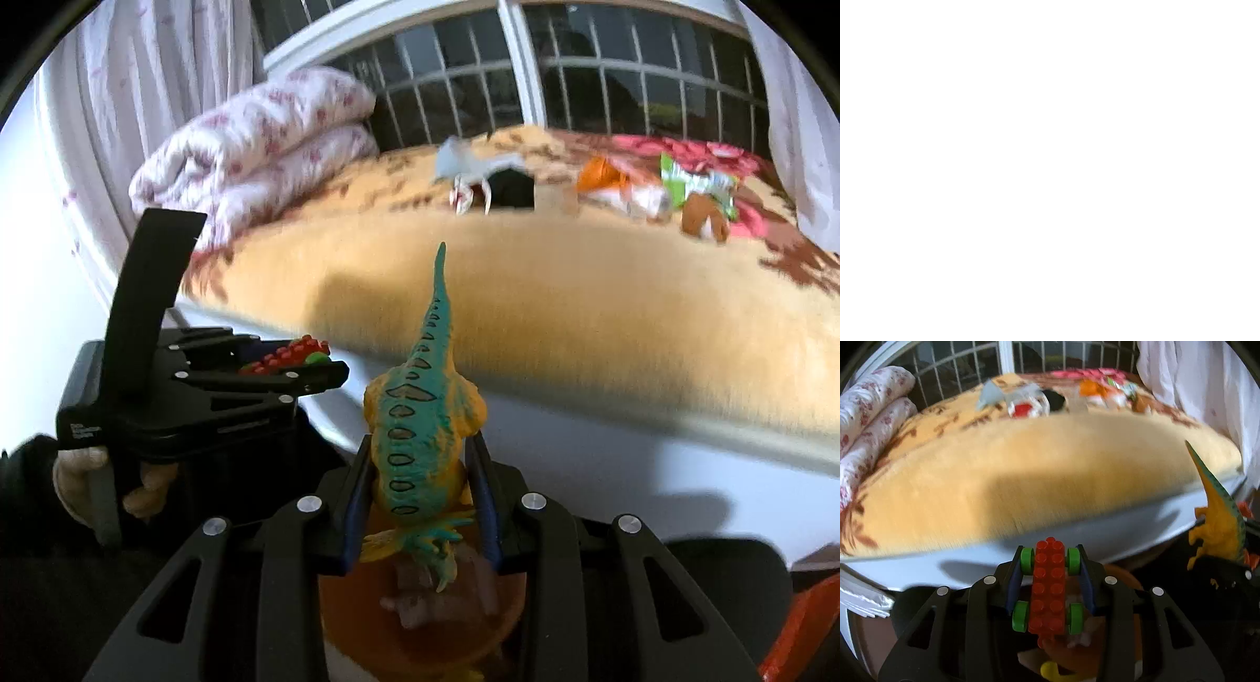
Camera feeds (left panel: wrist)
- Which one is closer up, the red car seen at [286, 357] or the folded quilt seen at [252, 142]?
a. the folded quilt
b. the red car
- b.
- How far is the spot at [499, 344] to the folded quilt seen at [252, 142]?
a. 0.28 metres
b. 0.60 metres
- b.
- Between the spot at [211, 419] and the orange wrapper seen at [604, 176], which is nearer the lens?
a. the spot at [211, 419]
b. the orange wrapper seen at [604, 176]
- a.
- what is distance between the red car seen at [286, 357] and the spot at [312, 514]
a. 0.20 metres
b. 0.14 metres
- b.
- The spot at [499, 344] is it farther from camera than the spot at [599, 169]?
a. No
b. Yes
- a.
